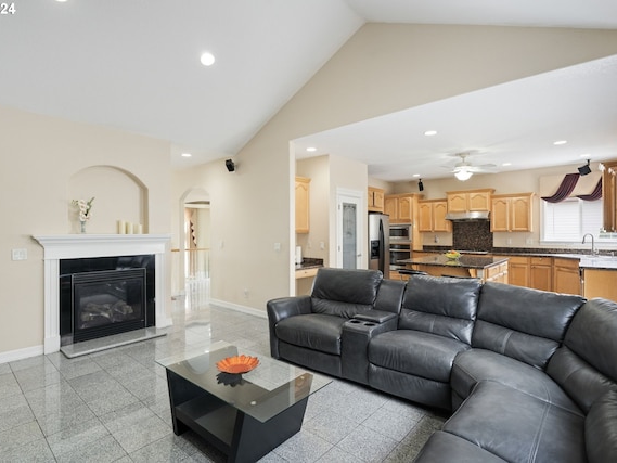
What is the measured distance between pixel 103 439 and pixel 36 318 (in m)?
2.46

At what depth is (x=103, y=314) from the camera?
14.7ft

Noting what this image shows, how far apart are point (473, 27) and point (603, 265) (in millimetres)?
3751

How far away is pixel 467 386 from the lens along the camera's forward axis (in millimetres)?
2169

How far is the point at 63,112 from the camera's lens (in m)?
4.00

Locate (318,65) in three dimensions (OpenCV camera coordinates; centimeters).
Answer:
(14, -229, 455)

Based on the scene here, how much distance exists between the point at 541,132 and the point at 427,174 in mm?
3355

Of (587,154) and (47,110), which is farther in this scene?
(587,154)

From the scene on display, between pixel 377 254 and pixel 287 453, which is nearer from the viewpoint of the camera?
pixel 287 453

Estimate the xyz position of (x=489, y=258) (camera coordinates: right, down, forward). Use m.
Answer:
(3.21, 0.48, 5.79)

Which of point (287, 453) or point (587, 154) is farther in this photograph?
point (587, 154)

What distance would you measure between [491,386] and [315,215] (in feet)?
14.2

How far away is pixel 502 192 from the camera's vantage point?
759 centimetres

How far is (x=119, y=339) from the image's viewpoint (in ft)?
14.1

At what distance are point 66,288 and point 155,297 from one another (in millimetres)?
1117

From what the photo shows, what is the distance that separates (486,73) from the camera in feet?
10.6

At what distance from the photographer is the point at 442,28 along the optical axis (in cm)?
346

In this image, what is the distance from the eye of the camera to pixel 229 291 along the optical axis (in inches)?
242

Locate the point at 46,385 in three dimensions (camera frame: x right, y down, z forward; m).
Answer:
(-2.46, 1.44, 3.12)

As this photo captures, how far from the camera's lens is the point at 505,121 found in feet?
13.6

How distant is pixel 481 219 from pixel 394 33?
550 cm

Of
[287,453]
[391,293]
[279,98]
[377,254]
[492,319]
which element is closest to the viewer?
[287,453]

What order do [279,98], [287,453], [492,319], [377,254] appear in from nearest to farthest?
[287,453] < [492,319] < [279,98] < [377,254]
